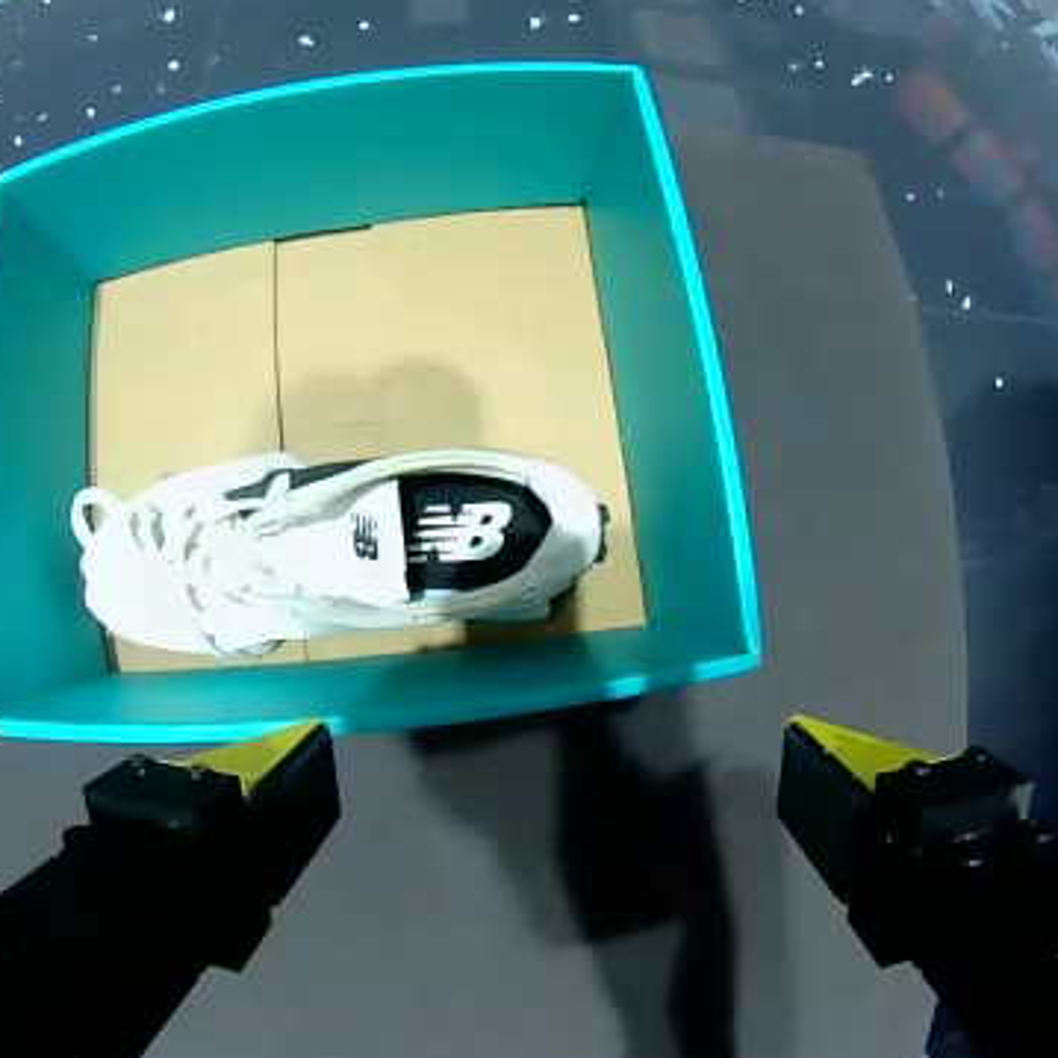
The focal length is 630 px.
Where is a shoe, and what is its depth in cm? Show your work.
Position in the image: (254, 552)
Edge pixels: (331, 466), (353, 630)
Size in the image = sqrt((353 - 331)**2 + (630 - 466)**2) = 165 px
Physical size ~ 7.5 cm
Distance = focal length * physical size / size in the image = 630 * 7.5 / 165 = 28.6 cm
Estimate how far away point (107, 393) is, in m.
0.34
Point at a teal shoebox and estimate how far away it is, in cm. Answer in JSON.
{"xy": [325, 154], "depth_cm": 29.1}
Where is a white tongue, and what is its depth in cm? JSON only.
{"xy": [352, 552], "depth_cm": 26.2}
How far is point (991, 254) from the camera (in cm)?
48.6
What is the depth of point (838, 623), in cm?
41.1
